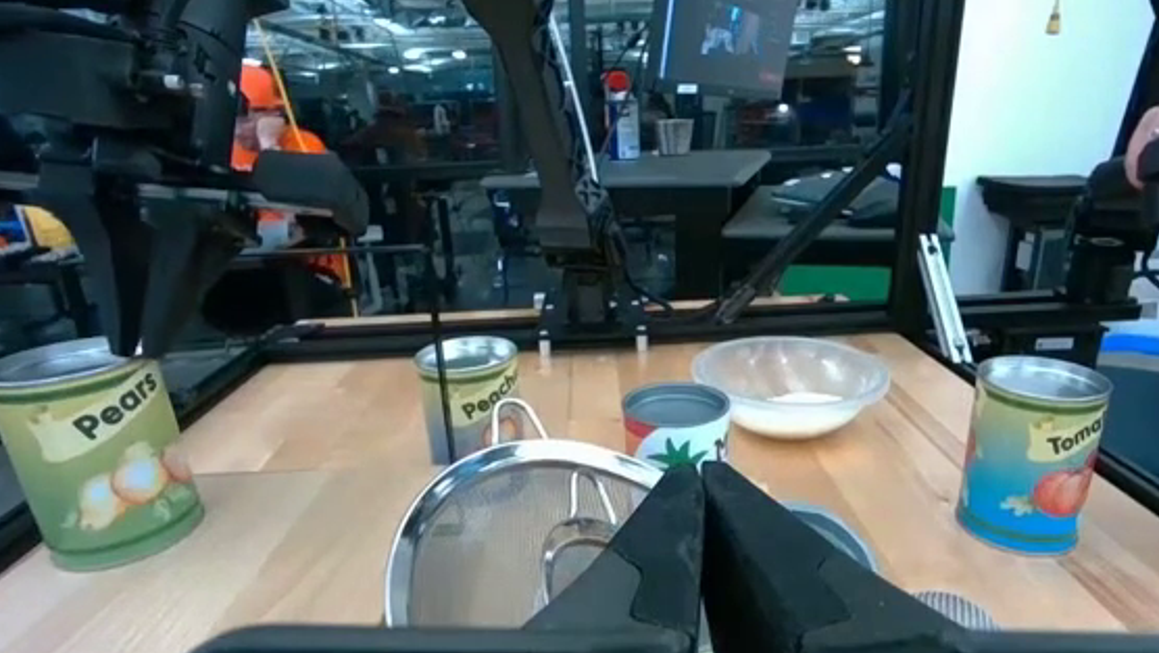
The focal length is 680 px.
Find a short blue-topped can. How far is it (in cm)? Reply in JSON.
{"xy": [1039, 405], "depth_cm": 36.1}
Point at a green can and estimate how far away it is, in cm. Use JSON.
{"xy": [76, 401], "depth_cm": 30.2}
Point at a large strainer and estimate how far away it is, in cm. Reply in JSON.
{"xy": [511, 520], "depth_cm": 29.9}
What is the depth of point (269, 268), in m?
2.17
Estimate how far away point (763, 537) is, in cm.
7.7
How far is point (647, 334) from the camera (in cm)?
76.6
